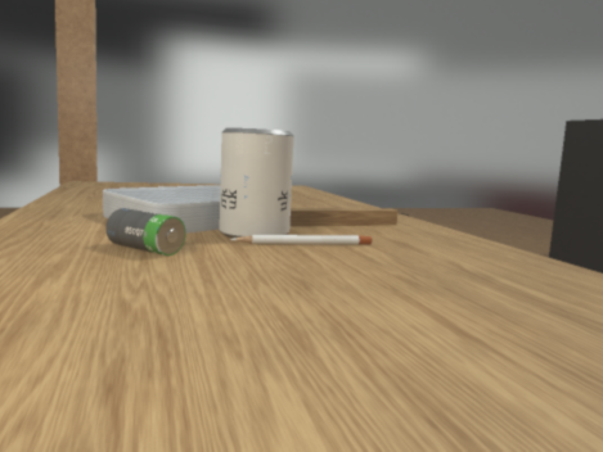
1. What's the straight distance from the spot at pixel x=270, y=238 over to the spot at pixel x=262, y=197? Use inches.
about 1.6 inches
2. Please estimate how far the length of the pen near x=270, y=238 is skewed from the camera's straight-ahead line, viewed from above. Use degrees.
about 79 deg
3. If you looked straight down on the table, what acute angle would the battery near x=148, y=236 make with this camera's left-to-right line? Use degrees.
about 30 deg
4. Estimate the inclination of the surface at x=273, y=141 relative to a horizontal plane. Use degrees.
about 90 deg
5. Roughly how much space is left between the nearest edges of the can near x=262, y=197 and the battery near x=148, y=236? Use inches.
about 2.6 inches
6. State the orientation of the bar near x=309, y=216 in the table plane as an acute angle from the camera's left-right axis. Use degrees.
about 18 deg
